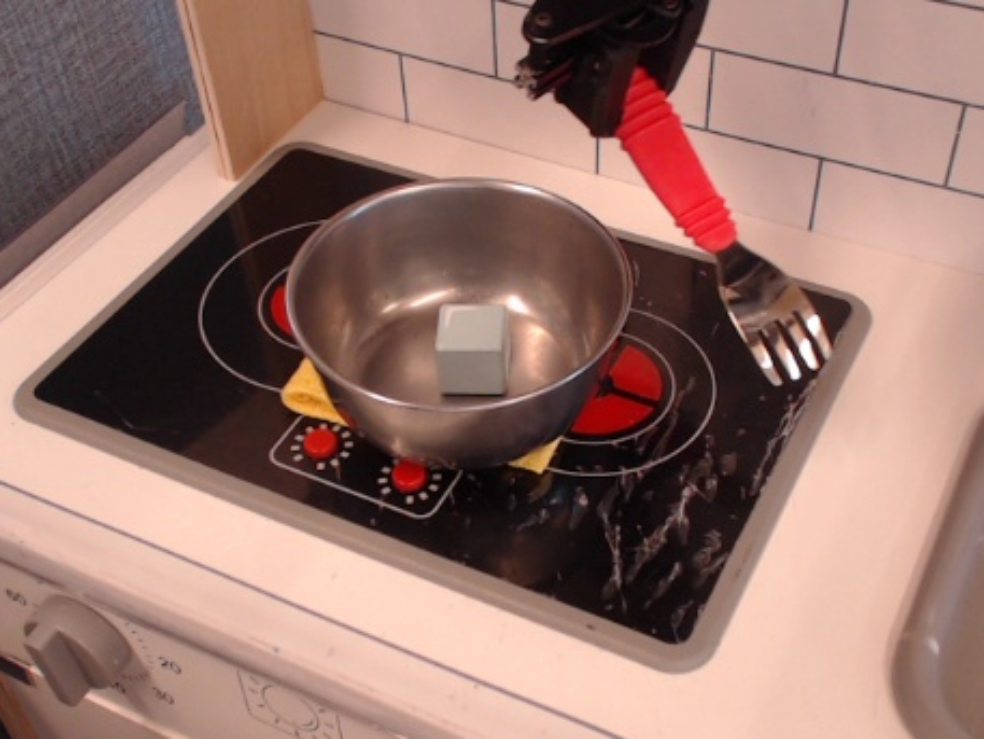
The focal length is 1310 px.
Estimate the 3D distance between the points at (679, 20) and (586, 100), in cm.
4.2
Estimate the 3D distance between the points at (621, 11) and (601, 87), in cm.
3.0
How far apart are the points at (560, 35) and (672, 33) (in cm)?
6.6
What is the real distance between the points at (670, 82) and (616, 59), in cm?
5.6
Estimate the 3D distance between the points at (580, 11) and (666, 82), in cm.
7.3
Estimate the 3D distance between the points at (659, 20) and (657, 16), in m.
0.009
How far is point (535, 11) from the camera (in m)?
0.41
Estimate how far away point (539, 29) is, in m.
0.41
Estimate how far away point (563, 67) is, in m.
0.43
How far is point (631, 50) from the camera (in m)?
0.44
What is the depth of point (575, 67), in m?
0.44
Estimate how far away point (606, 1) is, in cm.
42.0
